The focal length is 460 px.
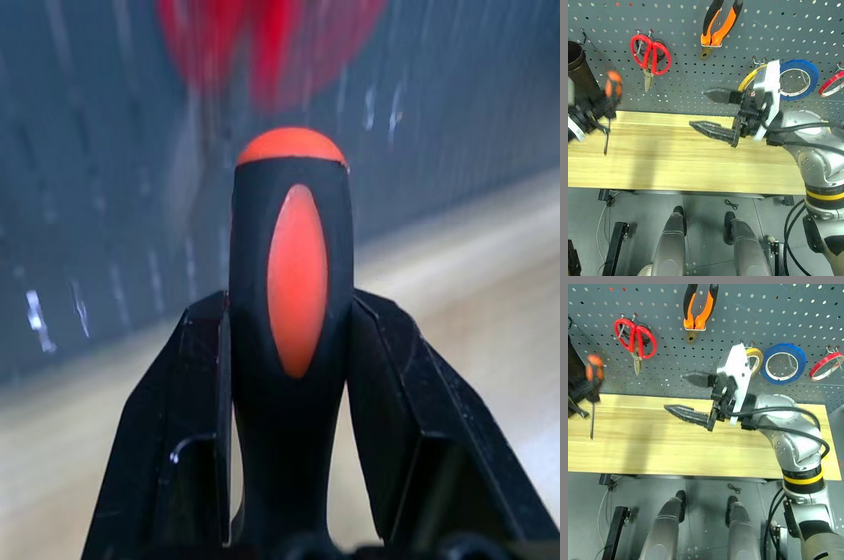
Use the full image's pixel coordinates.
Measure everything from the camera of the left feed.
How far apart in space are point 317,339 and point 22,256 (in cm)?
20.3

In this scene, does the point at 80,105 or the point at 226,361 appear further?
the point at 80,105

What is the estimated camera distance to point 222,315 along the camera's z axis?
0.083 metres

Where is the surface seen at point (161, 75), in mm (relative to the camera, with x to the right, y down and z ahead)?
(-55, -95, 209)

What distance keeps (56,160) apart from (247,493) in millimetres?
180

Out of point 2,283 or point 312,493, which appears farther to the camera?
point 2,283

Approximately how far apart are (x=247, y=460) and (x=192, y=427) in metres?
0.034

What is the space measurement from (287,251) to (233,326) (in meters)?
0.018

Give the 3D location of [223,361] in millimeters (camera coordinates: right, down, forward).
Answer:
(-9, 13, 73)

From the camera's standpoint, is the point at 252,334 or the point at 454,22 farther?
the point at 454,22

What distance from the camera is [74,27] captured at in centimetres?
17.6

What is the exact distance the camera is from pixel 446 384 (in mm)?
69

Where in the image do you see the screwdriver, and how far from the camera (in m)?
[292, 339], 0.084 m

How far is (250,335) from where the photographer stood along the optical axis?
0.279 ft

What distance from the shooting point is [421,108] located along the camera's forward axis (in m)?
0.325

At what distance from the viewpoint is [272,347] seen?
3.32 inches

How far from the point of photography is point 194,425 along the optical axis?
6.1 centimetres

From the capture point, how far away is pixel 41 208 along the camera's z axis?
0.714 feet
